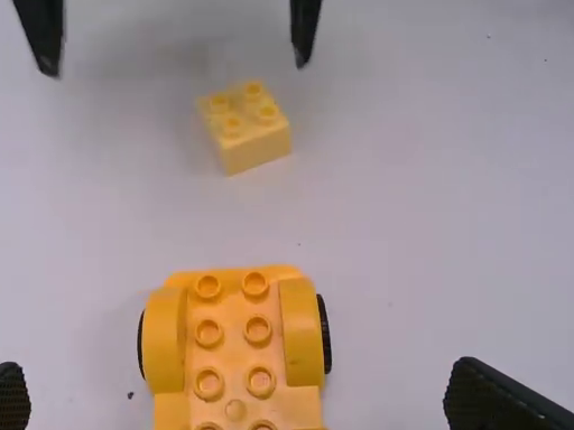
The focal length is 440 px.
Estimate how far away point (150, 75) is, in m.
0.248
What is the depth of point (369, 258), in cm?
17.5
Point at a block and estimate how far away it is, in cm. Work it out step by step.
Pixel: (244, 121)
Edge pixels: (233, 88), (261, 164)
Apparent size = √((261 - 233)² + (164 - 88)²) = 81 px
Real size ≈ 3.8 cm
Distance from the camera = focal length · real size / apparent size = 440 · 3.8 / 81 = 20.6 cm
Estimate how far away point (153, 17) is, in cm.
27.9
